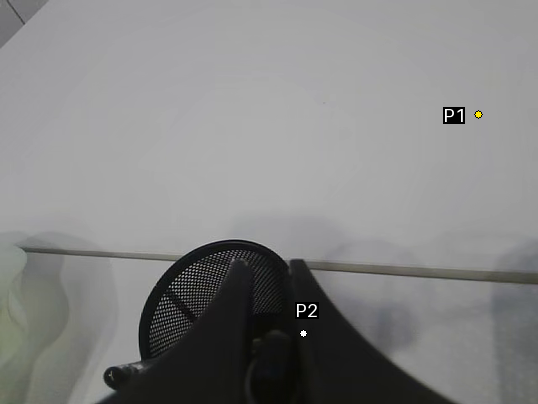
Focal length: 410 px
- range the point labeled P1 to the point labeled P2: 366 millimetres
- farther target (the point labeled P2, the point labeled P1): the point labeled P1
